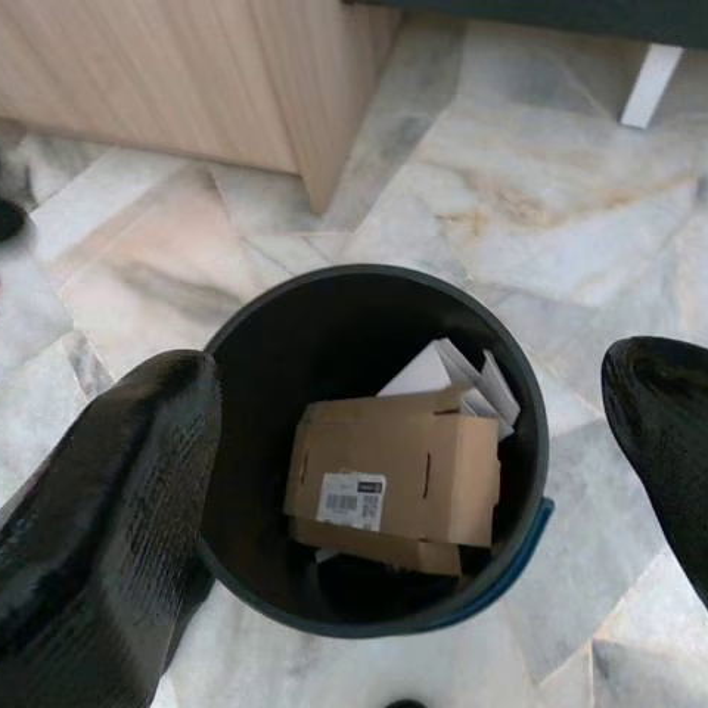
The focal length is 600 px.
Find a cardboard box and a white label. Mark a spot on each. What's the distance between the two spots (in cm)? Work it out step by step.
Cardboard box: at (394, 478), depth ~ 53.3 cm
White label: at (351, 494), depth ~ 57.6 cm
Gap in the image plane ~ 4.6 cm
Depth gap = 57.6 - 53.3 = 4.3 cm
Distance = sqrt(gap in the image plane**2 + depth gap**2) = sqrt(4.6**2 + 4.3**2) = 6.3 cm
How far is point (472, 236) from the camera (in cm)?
82.1
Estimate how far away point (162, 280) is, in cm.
86.2
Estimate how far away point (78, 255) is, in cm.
89.8
